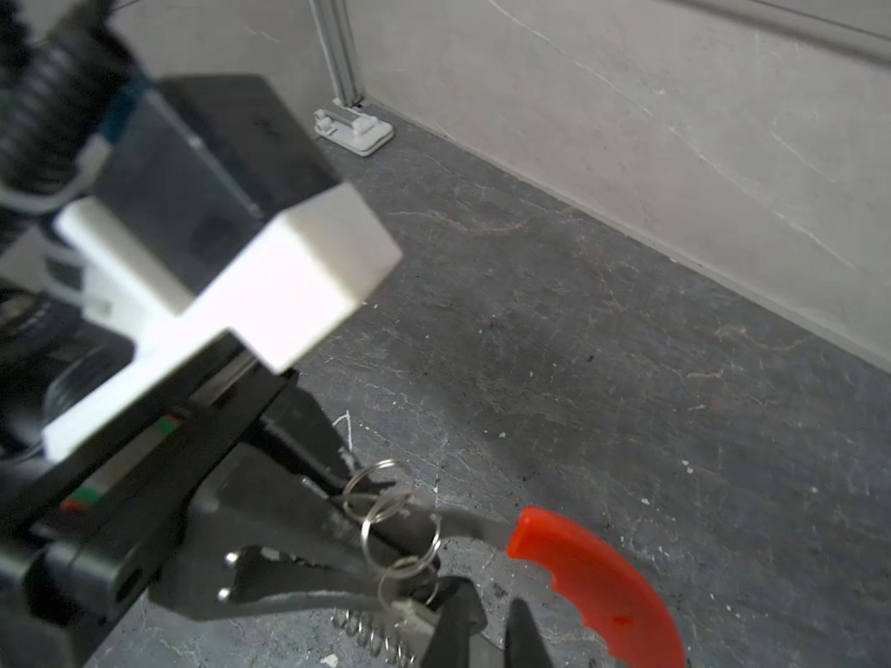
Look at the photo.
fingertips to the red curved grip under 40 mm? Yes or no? no
